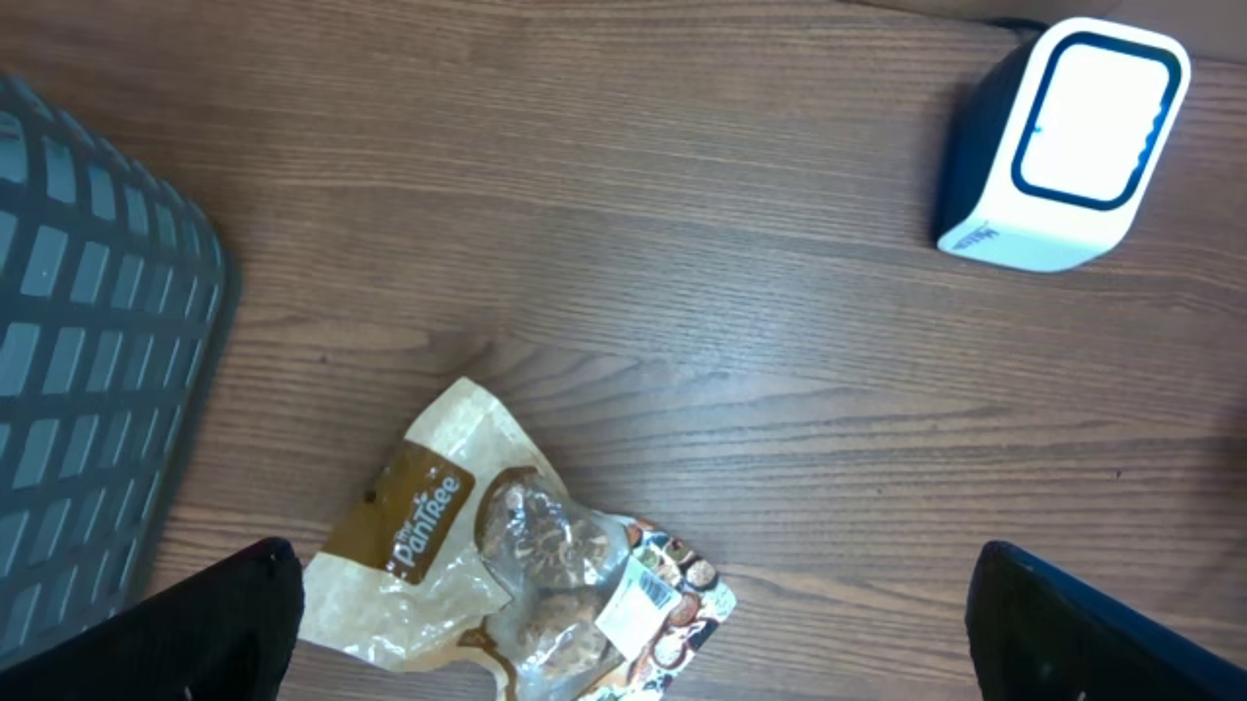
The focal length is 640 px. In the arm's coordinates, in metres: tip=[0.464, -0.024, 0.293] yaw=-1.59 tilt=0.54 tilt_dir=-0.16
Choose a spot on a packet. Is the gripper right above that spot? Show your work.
Packet: at (474, 571)
Spot straight below the gripper: (585, 445)
Gap right in the image ≈ -0.062 m
Gap up in the image ≈ -0.068 m
Image right, in the arm's axes = (cos(yaw), sin(yaw)) = (cos(-1.59), sin(-1.59)) = (-0.019, -1.000)
Image up, in the arm's axes = (-sin(yaw), cos(yaw)) = (1.000, -0.019)
Move = gap right × image right + gap up × image up = -0.062 × (-0.019, -1.000) + (-0.068) × (1.000, -0.019) = (-0.067, 0.063) m
New position = tip + move = (0.464, -0.024) + (-0.067, 0.063) = (0.397, 0.039) m
Length of the move = √((-0.067)² + 0.063²) = 0.092 m
Lined up (within 0.02 m)? 0.092 ≥ 0.02, so no
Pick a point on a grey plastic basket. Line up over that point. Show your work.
Grey plastic basket: at (119, 281)
Spot straight below the gripper: (585, 445)
Gap right in the image ≈ -0.205 m
Gap up in the image ≈ 0.077 m
Image right, in the arm's axes = (cos(yaw), sin(yaw)) = (cos(-1.59), sin(-1.59)) = (-0.019, -1.000)
Image up, in the arm's axes = (-sin(yaw), cos(yaw)) = (1.000, -0.019)
Move = gap right × image right + gap up × image up = -0.205 × (-0.019, -1.000) + 0.077 × (1.000, -0.019) = (0.081, 0.204) m
New position = tip + move = (0.464, -0.024) + (0.081, 0.204) = (0.545, 0.180) m
Length of the move = √(0.081² + 0.204²) = 0.219 m
Lined up to begin with (within 0.02 m)? 0.219 ≥ 0.02, so no
